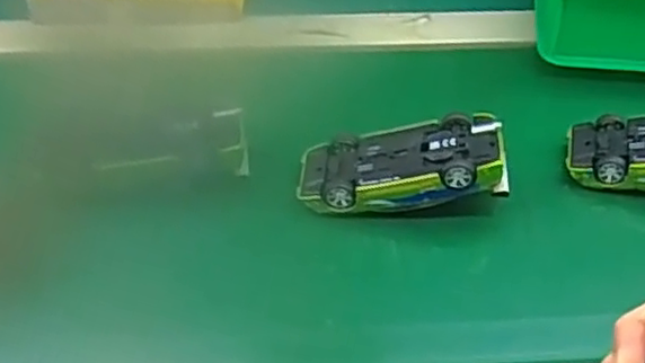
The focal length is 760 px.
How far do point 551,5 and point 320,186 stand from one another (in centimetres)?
23.4

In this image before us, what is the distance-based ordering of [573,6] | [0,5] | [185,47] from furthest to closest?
[0,5], [185,47], [573,6]

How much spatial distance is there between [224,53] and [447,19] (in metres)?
0.184

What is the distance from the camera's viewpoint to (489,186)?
46.1 centimetres

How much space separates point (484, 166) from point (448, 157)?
2.5cm

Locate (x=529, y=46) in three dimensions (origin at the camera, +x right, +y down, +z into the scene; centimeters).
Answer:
(16.5, -10.7, 60.1)

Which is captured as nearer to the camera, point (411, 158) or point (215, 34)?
point (411, 158)

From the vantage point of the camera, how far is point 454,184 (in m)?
0.459

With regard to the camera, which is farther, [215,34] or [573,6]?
[215,34]

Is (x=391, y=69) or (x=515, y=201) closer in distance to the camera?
(x=515, y=201)

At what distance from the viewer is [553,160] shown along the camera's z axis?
20.59 inches

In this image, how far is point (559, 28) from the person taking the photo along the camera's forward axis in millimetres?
563

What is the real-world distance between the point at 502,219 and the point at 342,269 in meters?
0.114

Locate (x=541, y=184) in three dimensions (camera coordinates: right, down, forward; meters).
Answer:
(0.151, 0.002, 0.511)

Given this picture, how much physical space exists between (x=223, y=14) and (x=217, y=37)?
26mm

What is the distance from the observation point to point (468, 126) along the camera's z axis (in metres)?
0.481

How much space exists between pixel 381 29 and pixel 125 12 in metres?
0.202

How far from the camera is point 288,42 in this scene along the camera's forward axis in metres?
0.611

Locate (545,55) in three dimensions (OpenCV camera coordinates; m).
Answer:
(0.173, -0.098, 0.586)

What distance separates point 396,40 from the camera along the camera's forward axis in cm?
62.1

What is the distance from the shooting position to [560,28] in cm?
56.2

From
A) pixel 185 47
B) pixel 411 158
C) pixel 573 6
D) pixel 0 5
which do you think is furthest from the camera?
pixel 0 5

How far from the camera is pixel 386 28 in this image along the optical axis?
2.049 ft
